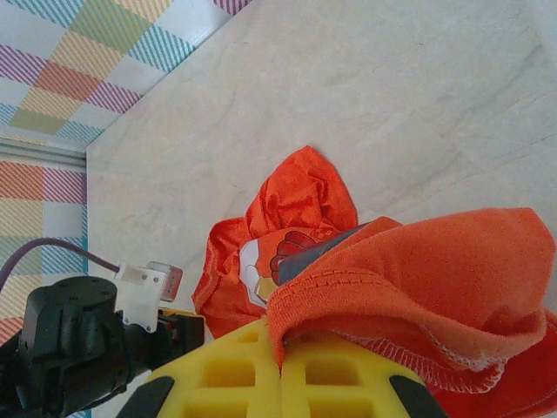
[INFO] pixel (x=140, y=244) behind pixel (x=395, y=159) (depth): 305 mm.
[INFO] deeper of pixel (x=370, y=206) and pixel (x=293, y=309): Pixel (x=370, y=206).
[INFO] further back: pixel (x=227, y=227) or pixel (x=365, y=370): Pixel (x=227, y=227).
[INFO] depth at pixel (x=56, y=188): 842 mm.
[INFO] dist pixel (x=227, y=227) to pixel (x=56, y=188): 611 mm.
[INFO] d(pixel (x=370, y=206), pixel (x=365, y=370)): 290 mm.
